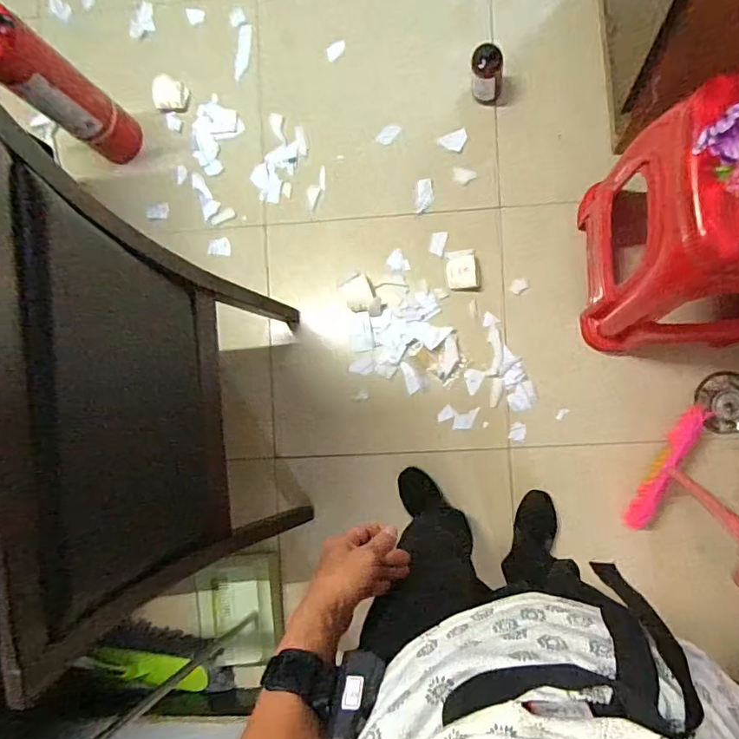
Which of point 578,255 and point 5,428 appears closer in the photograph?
point 5,428

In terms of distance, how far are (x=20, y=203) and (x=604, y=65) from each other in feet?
3.994

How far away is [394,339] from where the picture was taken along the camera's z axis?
1283mm

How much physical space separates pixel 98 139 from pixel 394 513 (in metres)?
1.114

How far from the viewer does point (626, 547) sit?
3.757 feet

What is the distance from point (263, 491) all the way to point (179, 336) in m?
0.533

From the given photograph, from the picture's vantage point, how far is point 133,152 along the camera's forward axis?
56.33 inches

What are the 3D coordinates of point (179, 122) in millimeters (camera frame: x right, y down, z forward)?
(-453, -596, 1431)

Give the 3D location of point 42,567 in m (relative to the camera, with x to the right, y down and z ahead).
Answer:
(-0.309, 0.193, 0.527)

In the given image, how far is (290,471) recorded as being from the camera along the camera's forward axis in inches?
51.97

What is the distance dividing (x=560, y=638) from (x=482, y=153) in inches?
46.75

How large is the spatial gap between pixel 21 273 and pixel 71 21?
1281mm

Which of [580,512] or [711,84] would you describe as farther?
[580,512]

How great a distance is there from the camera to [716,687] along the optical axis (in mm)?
340

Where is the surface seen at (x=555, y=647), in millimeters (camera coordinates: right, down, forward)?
(128, 192, 328)

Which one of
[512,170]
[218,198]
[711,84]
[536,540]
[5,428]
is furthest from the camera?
[218,198]

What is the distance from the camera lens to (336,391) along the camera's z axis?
51.96 inches

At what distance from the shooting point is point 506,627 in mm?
363

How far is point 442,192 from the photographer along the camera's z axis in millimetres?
1302

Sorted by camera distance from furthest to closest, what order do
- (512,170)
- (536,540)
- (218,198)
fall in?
(218,198) → (512,170) → (536,540)

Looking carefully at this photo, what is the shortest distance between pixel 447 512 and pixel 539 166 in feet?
2.791

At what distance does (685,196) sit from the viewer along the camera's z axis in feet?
2.464
